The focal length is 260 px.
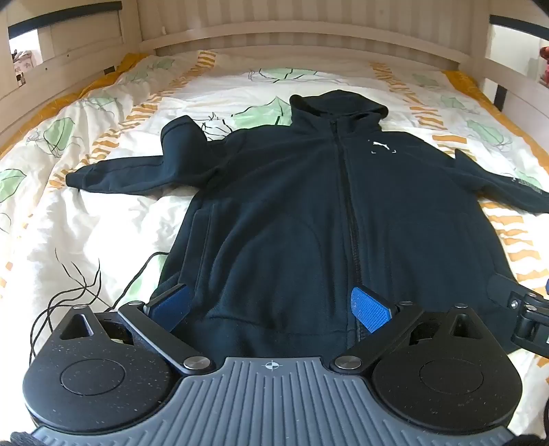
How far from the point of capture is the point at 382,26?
849 millimetres

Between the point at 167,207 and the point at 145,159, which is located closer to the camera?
the point at 167,207

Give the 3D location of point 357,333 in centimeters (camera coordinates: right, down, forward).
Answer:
(7.3, 8.8, 19.5)

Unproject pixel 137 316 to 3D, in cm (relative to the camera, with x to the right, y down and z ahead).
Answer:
(-5.0, 3.3, 8.3)

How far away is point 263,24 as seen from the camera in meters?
0.93

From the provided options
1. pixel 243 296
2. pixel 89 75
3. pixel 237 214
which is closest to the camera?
pixel 243 296

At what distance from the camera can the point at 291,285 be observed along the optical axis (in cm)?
23.5

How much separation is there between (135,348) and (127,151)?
0.52 meters

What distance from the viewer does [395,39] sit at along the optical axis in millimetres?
865

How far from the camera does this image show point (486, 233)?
254 millimetres

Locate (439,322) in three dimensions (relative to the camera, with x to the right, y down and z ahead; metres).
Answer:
(0.064, 0.035, 0.077)

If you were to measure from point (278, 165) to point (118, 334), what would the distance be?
0.33 metres

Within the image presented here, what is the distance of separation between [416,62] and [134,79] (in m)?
1.29

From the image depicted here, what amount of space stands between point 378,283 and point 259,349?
125 mm

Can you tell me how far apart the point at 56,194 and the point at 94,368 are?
1.440 feet

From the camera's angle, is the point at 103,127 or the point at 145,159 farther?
the point at 103,127

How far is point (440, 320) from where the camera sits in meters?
0.08

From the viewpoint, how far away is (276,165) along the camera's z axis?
0.38 meters

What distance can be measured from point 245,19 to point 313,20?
333 millimetres

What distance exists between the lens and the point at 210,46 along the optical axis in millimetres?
1037

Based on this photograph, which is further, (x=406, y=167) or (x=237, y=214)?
(x=406, y=167)

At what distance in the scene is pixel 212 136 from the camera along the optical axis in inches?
18.27

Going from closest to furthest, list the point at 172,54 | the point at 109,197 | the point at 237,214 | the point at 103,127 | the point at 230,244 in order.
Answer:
the point at 230,244 → the point at 237,214 → the point at 109,197 → the point at 103,127 → the point at 172,54
